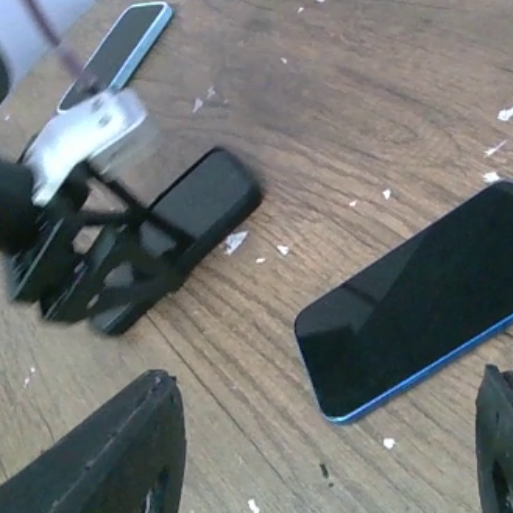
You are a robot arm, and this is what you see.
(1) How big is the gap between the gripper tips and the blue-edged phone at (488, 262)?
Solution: 22.5 cm
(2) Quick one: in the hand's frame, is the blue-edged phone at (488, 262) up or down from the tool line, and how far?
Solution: 9.1 cm down
